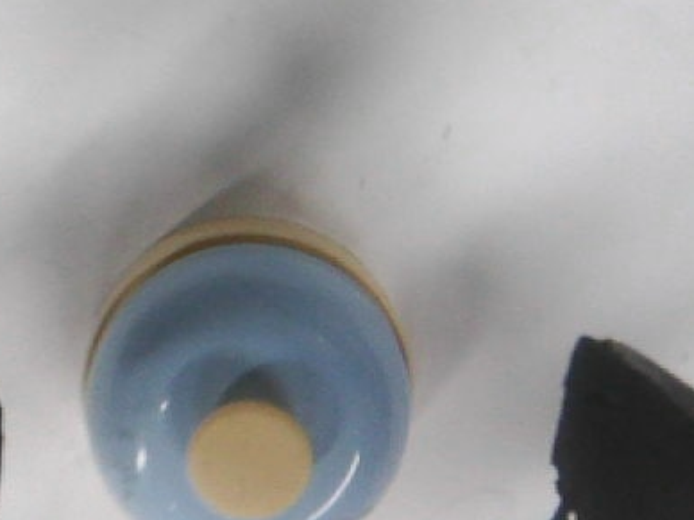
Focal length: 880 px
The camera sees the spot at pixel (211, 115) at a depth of 15.5 cm.
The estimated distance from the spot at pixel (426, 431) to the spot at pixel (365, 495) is 3.8 cm.
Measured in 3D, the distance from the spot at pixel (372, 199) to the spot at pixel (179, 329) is 4.5 cm.
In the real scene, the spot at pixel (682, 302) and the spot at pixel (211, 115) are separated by 9.7 cm, point to point.
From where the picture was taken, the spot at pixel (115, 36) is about 14.9 cm away.
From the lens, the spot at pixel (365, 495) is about 13.9 cm away.
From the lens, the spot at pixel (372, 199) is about 16.3 cm away.
